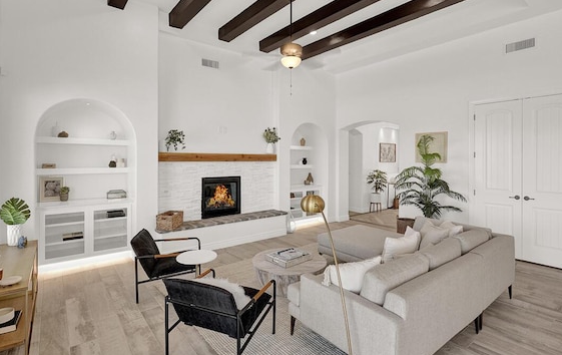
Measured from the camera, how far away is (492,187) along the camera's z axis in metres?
5.13

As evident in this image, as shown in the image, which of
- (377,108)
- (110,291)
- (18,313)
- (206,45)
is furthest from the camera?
(377,108)

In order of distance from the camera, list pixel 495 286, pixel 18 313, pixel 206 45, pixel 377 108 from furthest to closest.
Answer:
pixel 377 108
pixel 206 45
pixel 495 286
pixel 18 313

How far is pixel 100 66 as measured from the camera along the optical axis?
432 centimetres

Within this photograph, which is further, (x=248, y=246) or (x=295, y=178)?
(x=295, y=178)

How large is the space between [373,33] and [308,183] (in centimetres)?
370

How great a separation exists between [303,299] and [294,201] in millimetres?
4868

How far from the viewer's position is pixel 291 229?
6.65 metres

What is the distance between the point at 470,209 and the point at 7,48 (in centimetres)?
723

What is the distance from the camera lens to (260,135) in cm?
664

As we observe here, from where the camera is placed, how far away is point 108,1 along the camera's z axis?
4249 mm

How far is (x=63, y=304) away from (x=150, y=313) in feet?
3.37

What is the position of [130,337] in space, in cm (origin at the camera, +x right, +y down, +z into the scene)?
(-134, 142, 275)

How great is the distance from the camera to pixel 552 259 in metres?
4.60

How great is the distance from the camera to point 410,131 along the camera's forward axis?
245 inches

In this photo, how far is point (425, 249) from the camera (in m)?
2.72

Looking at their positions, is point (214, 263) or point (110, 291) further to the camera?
point (214, 263)

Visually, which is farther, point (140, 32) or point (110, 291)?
point (140, 32)

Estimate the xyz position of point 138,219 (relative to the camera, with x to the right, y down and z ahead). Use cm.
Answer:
(-223, 65, 480)

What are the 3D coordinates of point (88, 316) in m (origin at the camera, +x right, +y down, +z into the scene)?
(-1.93, 1.39, 3.10)

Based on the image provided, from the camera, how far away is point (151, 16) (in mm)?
4693

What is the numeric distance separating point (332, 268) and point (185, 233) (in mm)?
3348

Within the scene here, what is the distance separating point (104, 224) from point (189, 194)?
4.80 ft
